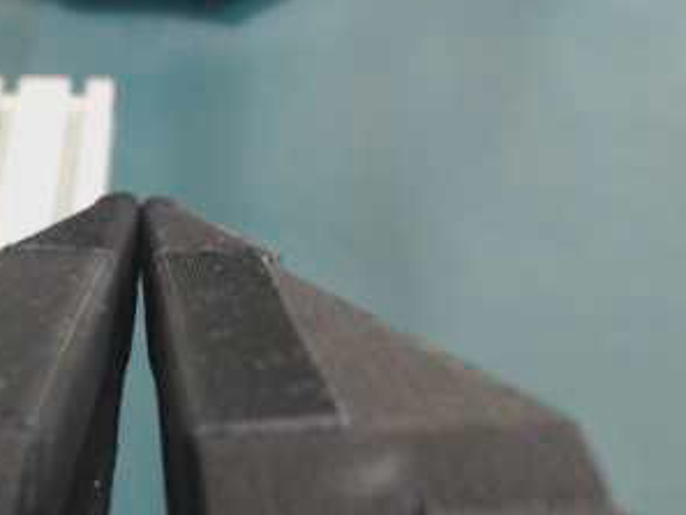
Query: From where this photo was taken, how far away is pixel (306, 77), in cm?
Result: 73.7
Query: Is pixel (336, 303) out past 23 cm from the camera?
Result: No.
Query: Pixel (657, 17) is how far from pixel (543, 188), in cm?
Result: 19.5
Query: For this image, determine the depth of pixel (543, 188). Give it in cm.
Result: 67.3
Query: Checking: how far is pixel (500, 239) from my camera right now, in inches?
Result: 25.1
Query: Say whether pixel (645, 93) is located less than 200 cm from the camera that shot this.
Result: Yes.
